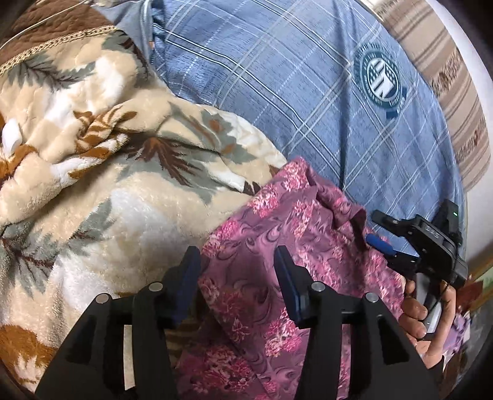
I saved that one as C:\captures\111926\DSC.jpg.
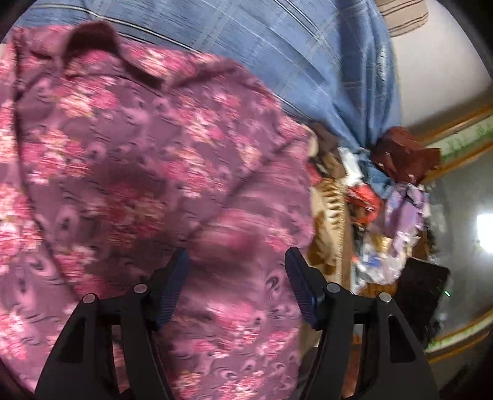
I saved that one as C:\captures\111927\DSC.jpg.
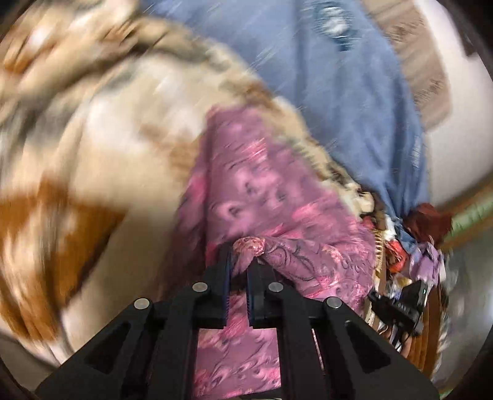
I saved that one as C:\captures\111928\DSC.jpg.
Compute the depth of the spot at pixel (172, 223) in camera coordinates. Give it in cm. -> 14.2
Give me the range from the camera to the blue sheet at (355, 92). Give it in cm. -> 36.3
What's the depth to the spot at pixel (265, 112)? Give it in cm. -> 32.1
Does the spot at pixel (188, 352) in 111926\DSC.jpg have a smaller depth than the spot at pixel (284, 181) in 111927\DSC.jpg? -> Yes.
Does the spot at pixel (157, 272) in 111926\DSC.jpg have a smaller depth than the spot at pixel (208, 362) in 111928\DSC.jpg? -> No.
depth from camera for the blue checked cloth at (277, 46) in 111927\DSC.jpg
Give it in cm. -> 21.2
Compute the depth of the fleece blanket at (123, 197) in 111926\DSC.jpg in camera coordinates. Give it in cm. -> 12.3
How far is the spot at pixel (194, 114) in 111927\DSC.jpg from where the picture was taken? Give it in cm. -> 20.2
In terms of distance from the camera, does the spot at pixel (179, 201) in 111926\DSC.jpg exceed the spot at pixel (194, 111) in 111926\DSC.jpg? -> No.
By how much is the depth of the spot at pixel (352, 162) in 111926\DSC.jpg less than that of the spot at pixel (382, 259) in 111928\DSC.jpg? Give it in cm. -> 22.2
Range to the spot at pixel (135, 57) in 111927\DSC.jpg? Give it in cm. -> 12.7
